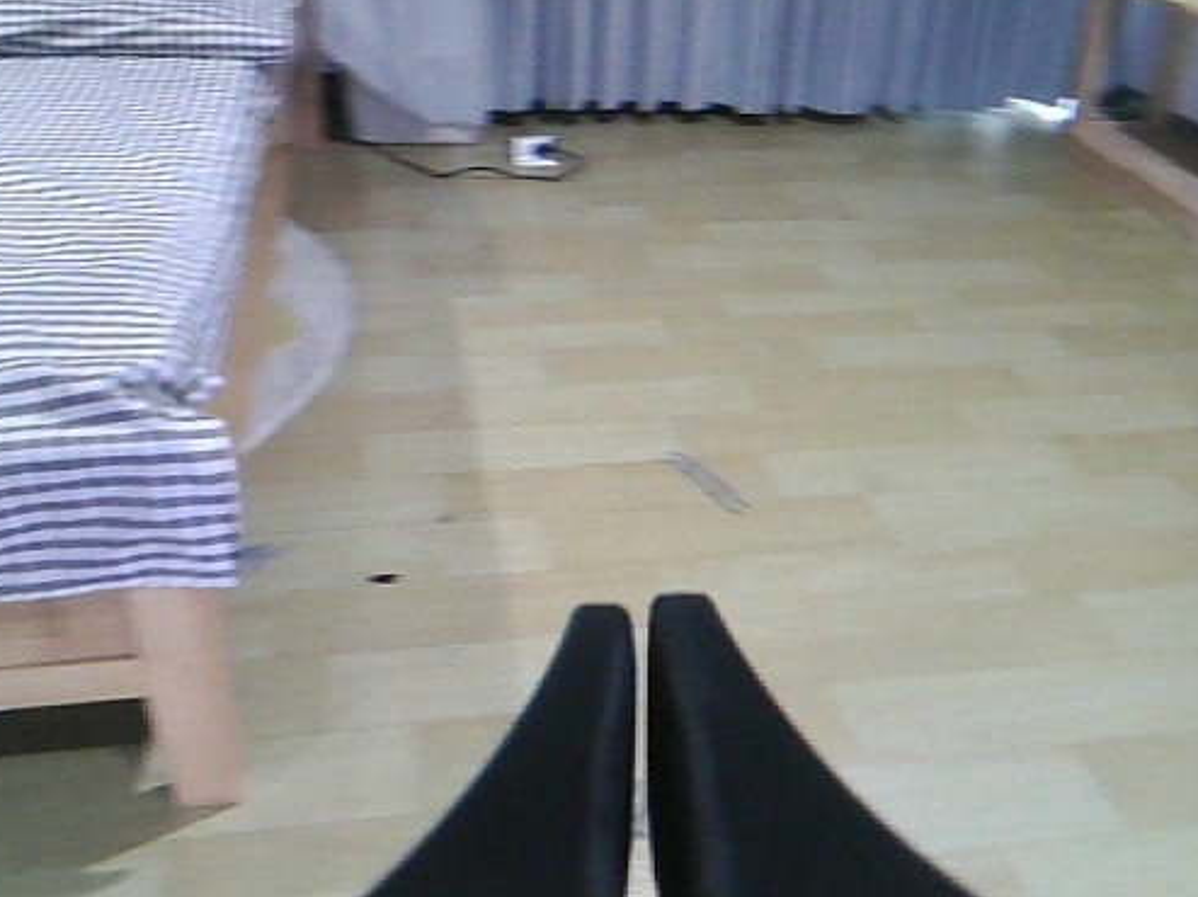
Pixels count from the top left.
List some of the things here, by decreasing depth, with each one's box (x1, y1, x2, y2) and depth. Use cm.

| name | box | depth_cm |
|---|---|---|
| small black object | [320, 68, 356, 143] | 303.3 |
| white power strip | [509, 136, 560, 170] | 299.1 |

